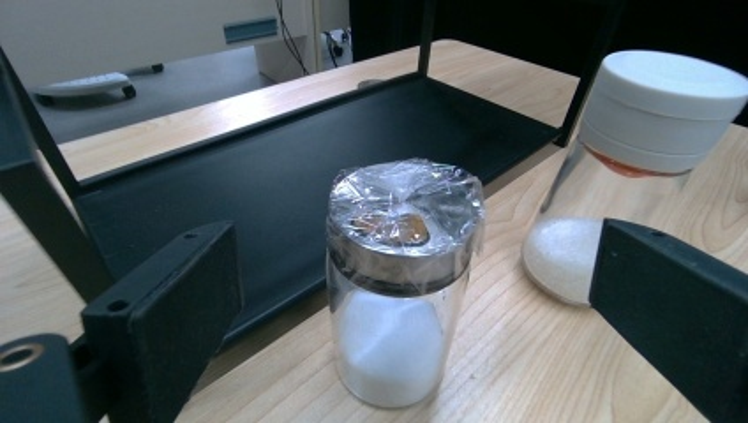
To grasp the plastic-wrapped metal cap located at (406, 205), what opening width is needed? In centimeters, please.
5.4
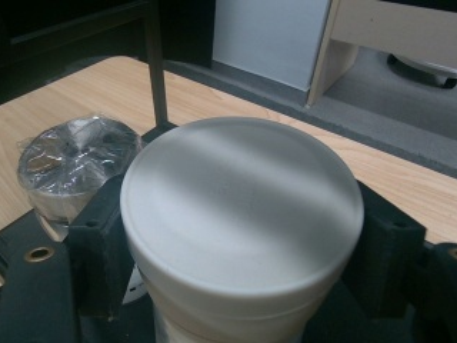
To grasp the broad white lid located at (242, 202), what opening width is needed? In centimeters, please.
5.8
